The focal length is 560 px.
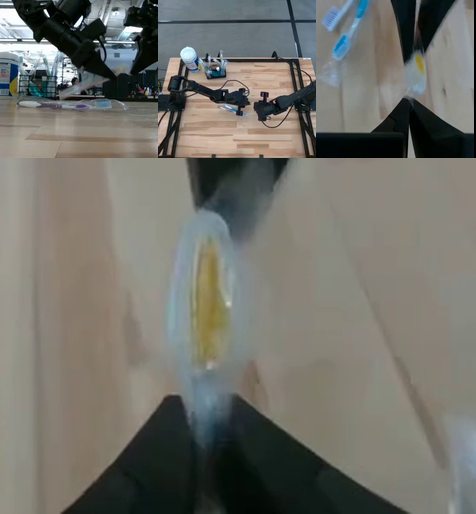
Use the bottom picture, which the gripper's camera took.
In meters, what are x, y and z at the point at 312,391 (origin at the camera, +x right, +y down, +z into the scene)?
(0.023, 0.018, 0.185)

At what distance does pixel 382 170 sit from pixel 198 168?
0.15m

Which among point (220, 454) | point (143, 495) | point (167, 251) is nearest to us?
point (143, 495)

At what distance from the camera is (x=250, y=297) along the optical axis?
206mm

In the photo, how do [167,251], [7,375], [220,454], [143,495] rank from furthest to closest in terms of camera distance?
[167,251], [7,375], [220,454], [143,495]

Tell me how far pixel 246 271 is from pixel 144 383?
5.8 cm

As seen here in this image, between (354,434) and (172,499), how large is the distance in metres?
0.12

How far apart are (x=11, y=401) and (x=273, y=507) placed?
150mm

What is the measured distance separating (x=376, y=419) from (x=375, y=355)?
0.02 metres

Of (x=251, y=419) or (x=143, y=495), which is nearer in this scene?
(x=143, y=495)

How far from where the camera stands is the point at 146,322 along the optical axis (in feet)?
0.67

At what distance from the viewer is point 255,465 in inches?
2.97

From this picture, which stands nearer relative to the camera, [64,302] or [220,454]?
[220,454]

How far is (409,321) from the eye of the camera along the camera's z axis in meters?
0.20

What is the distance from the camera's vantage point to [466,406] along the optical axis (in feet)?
0.59

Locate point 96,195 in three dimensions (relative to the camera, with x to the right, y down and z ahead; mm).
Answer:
(-63, -63, 240)

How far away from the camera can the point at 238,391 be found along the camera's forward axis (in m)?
0.19

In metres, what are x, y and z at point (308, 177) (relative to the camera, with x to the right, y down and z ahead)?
(0.028, -0.066, 0.234)

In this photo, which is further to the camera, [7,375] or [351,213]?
[351,213]

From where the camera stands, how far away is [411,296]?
0.20 m

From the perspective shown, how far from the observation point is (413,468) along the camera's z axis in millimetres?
171

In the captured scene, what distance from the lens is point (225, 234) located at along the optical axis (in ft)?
0.36

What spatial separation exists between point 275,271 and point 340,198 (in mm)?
44
